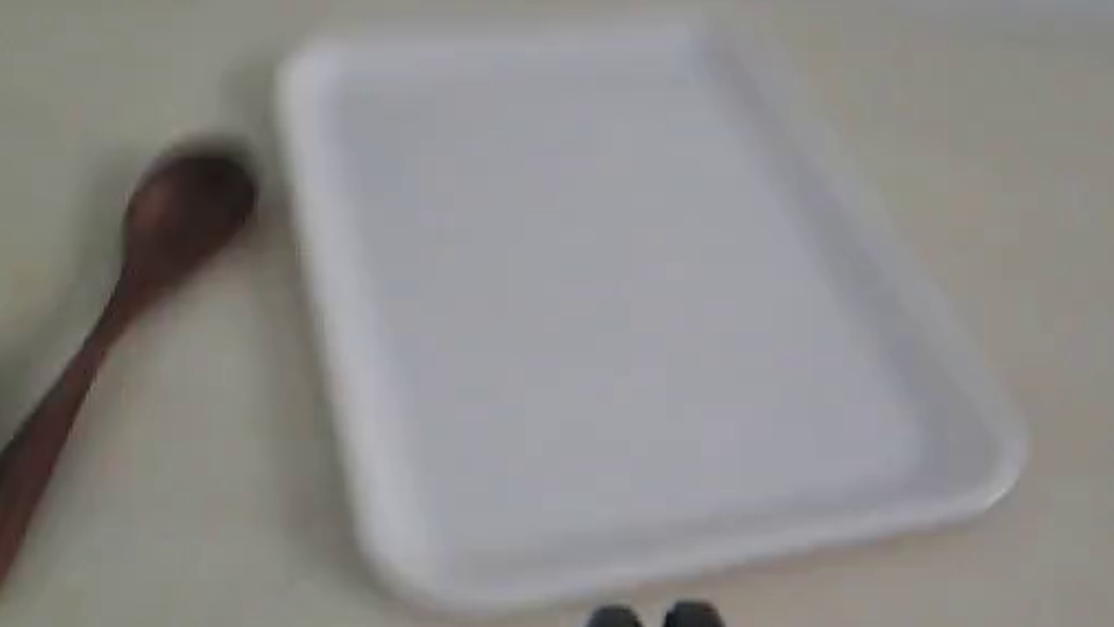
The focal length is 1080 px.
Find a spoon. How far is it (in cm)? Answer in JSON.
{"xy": [197, 197], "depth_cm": 35.2}
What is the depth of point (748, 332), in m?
0.353
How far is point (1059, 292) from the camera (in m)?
0.380
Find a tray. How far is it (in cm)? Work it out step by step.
Position in the image: (634, 349)
Endpoints: (322, 345), (882, 233)
Size in pixels = √((882 − 322)² + (345 − 233)²) = 571 px
True size ≈ 19.5 cm
Distance = focal length × true size ÷ size in pixels = 1080 × 19.5 ÷ 571 = 36.9 cm
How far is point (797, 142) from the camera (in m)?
0.417
